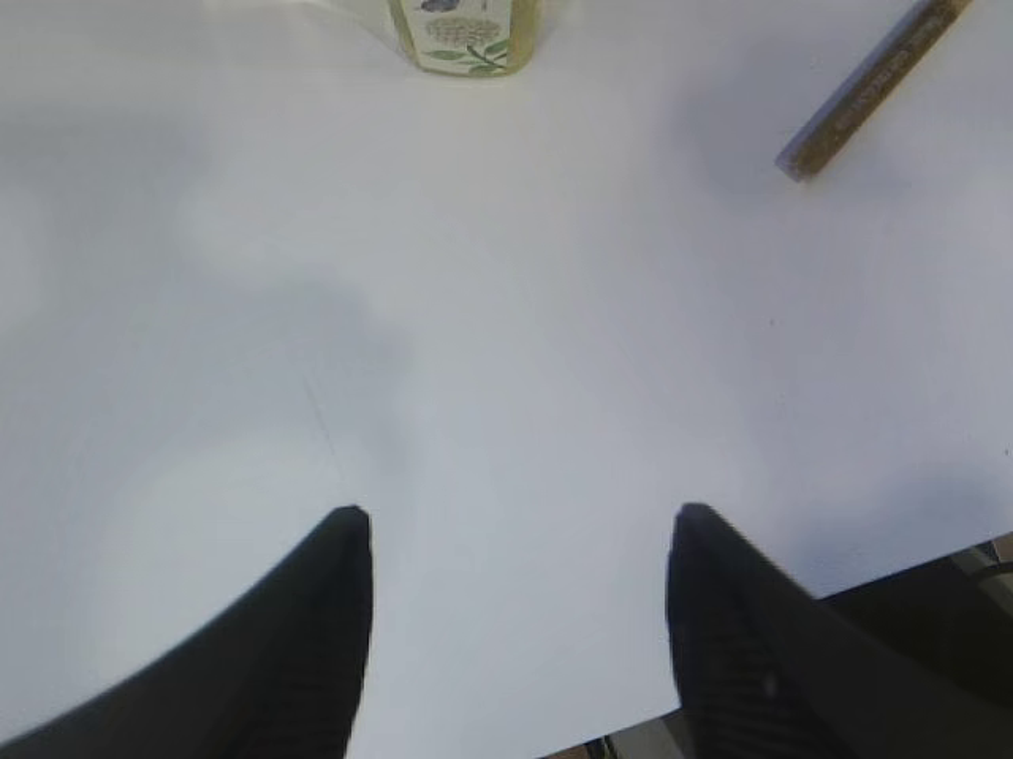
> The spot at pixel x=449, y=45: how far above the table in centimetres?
4cm
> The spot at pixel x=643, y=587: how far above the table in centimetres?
0cm
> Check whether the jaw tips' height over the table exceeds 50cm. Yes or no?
No
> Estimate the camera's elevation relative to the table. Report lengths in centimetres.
34cm
